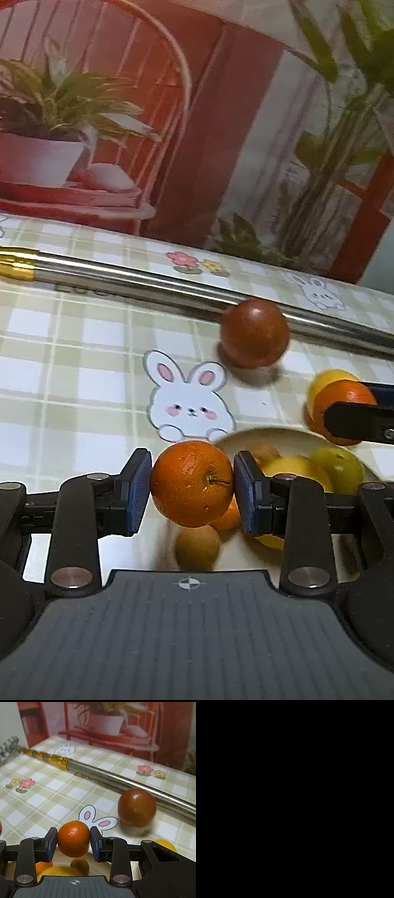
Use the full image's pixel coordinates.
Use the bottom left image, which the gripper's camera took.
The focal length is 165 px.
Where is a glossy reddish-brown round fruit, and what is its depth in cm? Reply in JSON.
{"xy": [136, 807], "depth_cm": 23.4}
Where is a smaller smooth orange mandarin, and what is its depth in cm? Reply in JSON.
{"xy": [73, 842], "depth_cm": 12.7}
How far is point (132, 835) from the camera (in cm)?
25.3
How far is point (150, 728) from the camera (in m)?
0.51
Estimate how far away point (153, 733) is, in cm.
52.1
